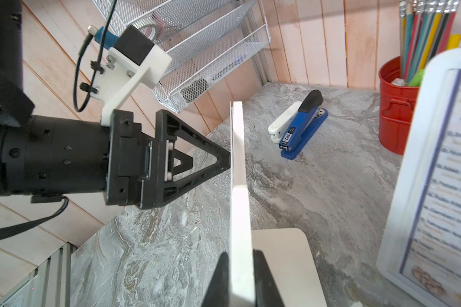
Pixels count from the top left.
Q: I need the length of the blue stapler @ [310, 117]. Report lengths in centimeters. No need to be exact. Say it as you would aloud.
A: fifteen centimetres
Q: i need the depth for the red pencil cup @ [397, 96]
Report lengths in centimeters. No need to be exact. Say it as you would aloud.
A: twenty-eight centimetres
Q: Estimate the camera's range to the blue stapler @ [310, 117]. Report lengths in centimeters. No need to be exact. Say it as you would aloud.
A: forty-three centimetres
